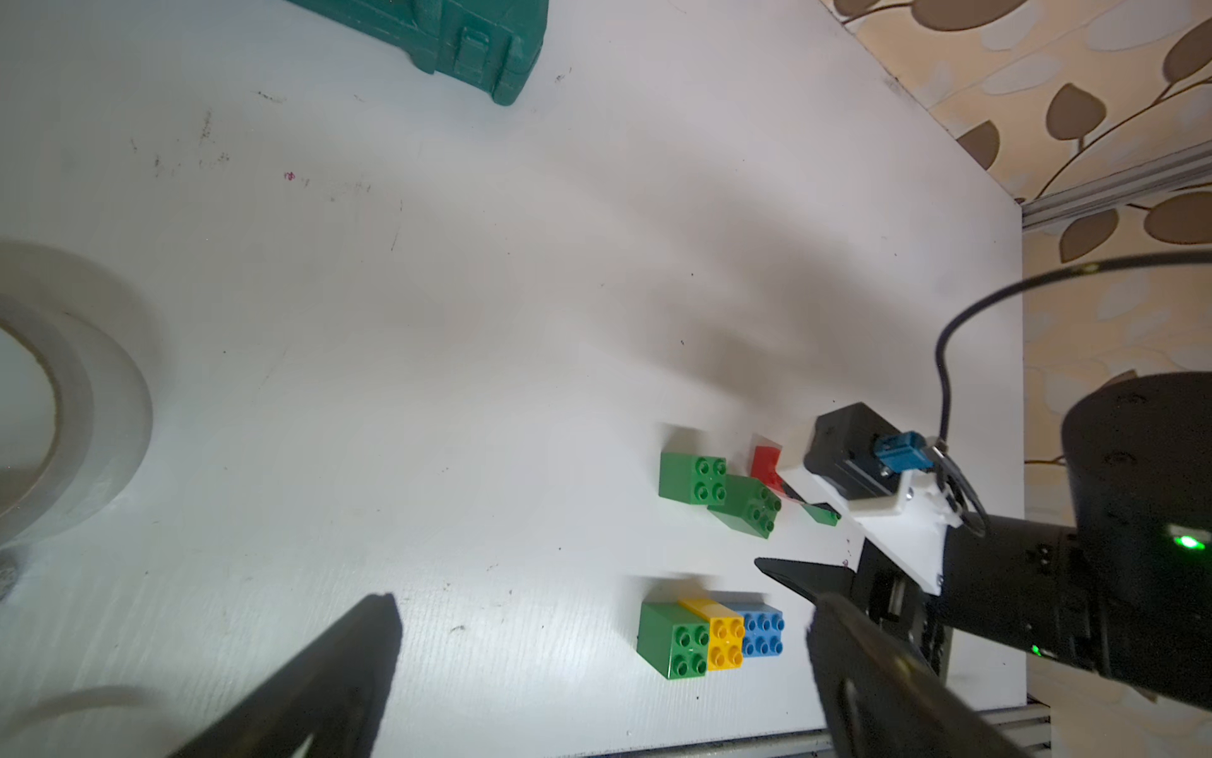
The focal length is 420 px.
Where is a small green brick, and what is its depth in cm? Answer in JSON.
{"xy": [671, 643], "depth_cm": 27.0}
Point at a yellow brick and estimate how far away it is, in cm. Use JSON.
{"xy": [726, 622], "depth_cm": 29.0}
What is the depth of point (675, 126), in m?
0.360
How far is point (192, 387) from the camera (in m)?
0.202
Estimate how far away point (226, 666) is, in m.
0.199
